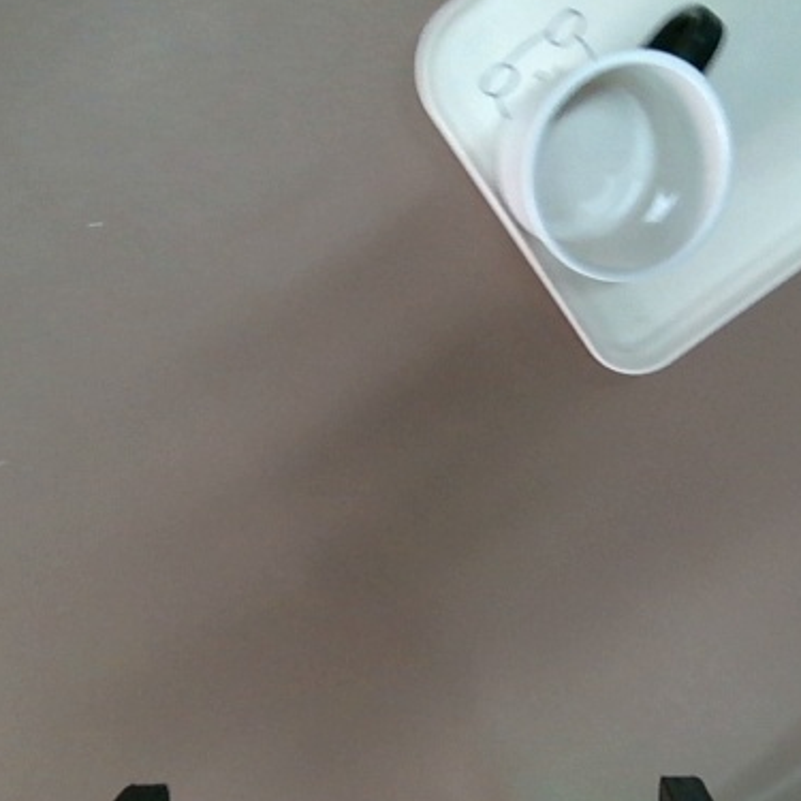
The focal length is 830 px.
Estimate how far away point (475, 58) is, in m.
0.41
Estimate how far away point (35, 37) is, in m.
0.38
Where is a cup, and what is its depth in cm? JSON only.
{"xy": [616, 169], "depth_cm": 44.2}
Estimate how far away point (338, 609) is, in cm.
52.2
